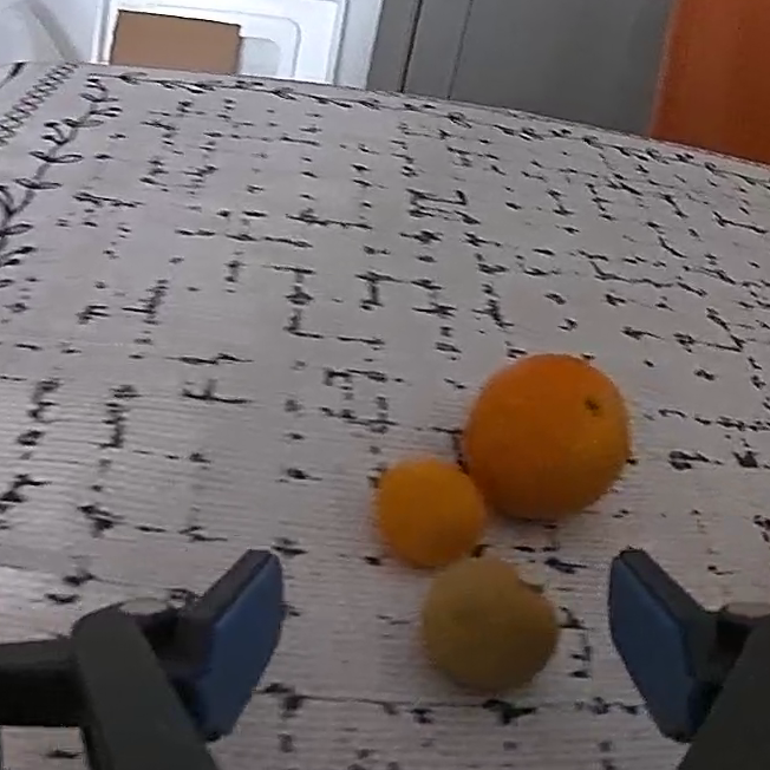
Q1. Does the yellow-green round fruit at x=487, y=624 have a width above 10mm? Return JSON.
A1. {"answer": true}

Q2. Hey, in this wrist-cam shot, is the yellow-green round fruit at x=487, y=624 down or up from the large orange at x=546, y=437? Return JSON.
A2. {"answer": "down"}

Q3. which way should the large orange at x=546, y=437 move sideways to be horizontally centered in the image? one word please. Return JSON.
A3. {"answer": "left"}

